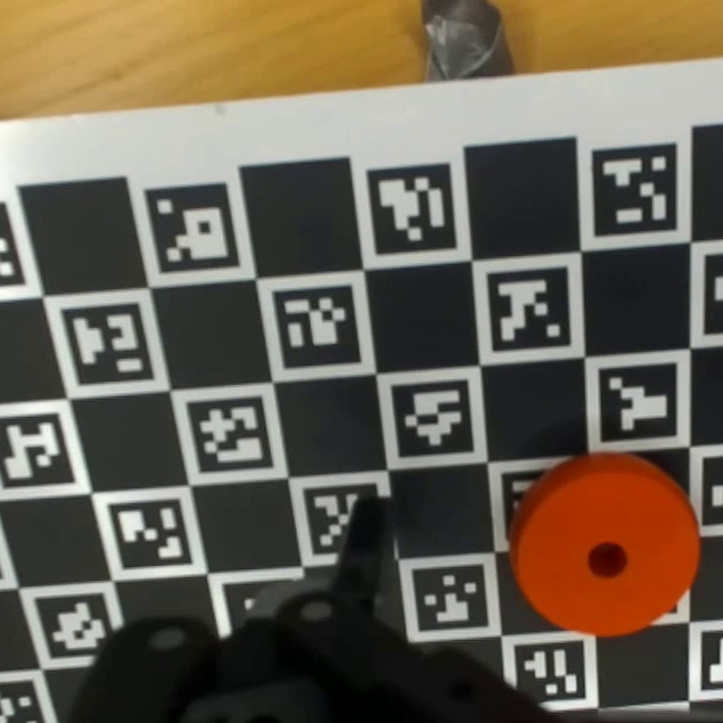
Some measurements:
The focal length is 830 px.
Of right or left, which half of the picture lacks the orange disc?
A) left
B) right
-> A
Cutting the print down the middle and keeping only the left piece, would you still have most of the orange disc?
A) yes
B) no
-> B
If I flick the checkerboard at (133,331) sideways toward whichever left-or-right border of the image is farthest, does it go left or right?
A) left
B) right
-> B
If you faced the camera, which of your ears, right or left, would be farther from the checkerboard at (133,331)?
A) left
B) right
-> A
